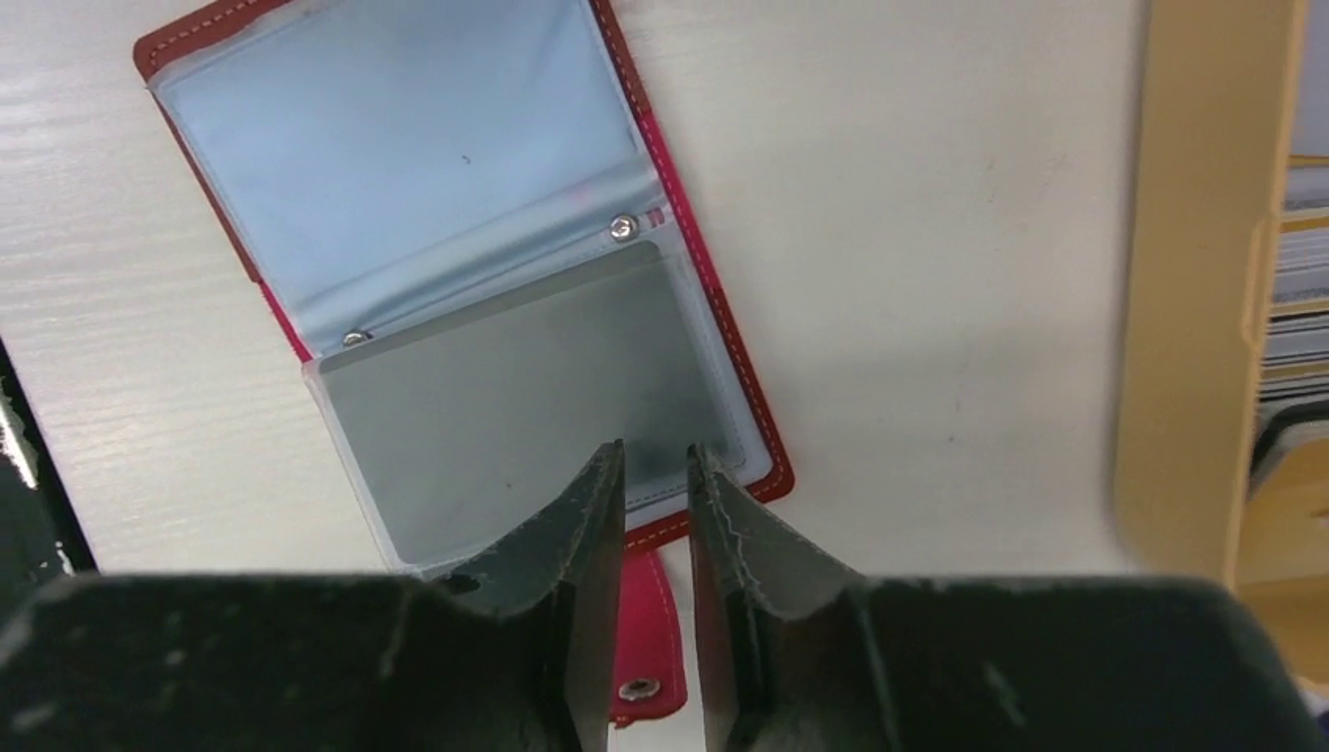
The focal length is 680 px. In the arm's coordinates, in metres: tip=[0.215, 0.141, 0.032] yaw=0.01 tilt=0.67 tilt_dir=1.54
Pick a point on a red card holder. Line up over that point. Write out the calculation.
Red card holder: pixel (422, 141)
Spot straight below the gripper: (652, 442)
Error right in the image: about -0.051 m
Error up in the image: about 0.068 m
Image right, in the arm's axes = (cos(yaw), sin(yaw)) = (cos(0.01), sin(0.01)) = (1.000, 0.010)
Image up, in the arm's axes = (-sin(yaw), cos(yaw)) = (-0.010, 1.000)
Move = error right * image right + error up * image up = -0.051 * (1.000, 0.010) + 0.068 * (-0.010, 1.000) = (-0.052, 0.067) m
Goal = tip + move = (0.215, 0.141) + (-0.052, 0.067) = (0.163, 0.208) m
Distance to move = sqrt((-0.052)^2 + 0.067^2) = 0.085 m
Lined up to begin with (within 0.02 m)? 0.085 >= 0.02, so no
